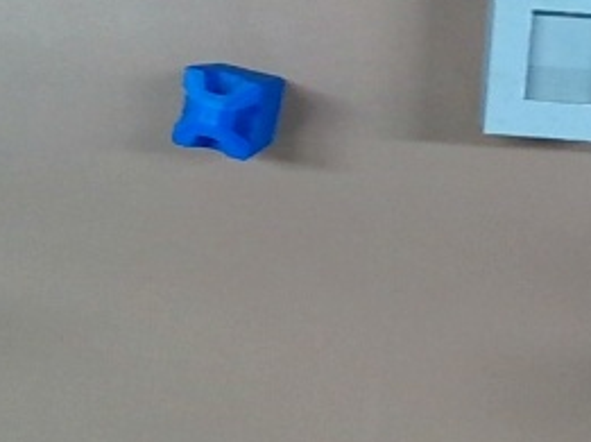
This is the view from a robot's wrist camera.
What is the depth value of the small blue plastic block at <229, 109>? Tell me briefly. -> The range from the camera to the small blue plastic block at <229, 109> is 473 mm.
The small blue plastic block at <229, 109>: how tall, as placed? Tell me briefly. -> The small blue plastic block at <229, 109> stands 94 mm high.
